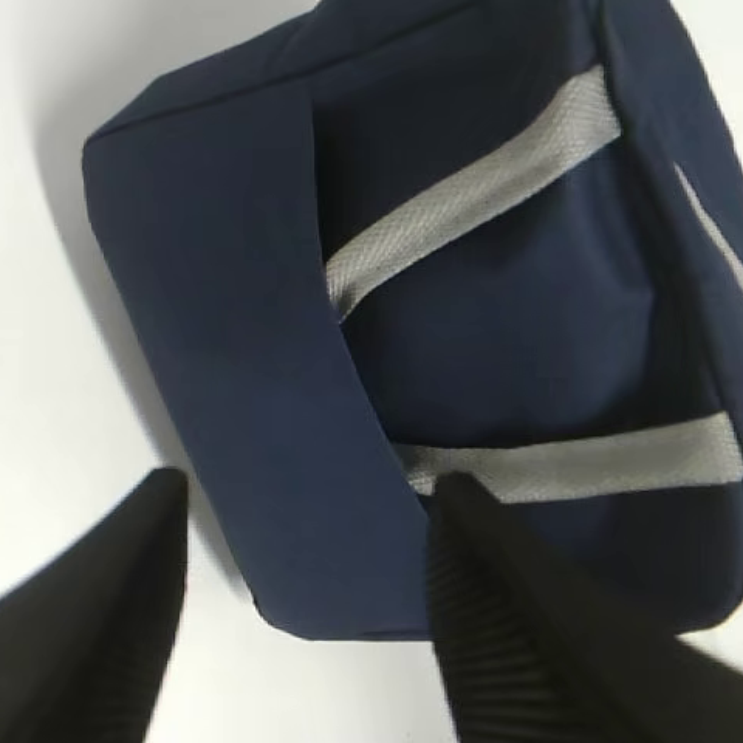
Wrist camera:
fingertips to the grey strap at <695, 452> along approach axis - 6.0 centimetres
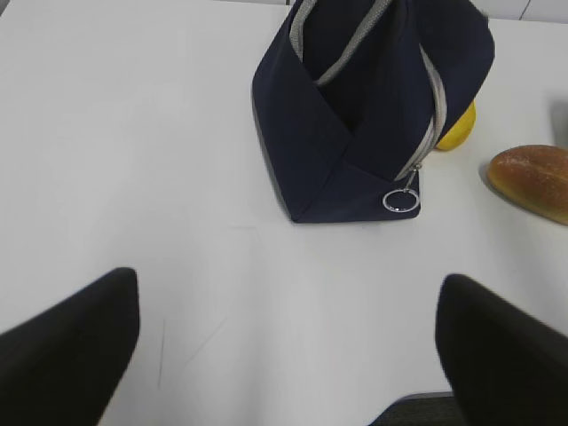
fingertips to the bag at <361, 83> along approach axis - 25.4 centimetres
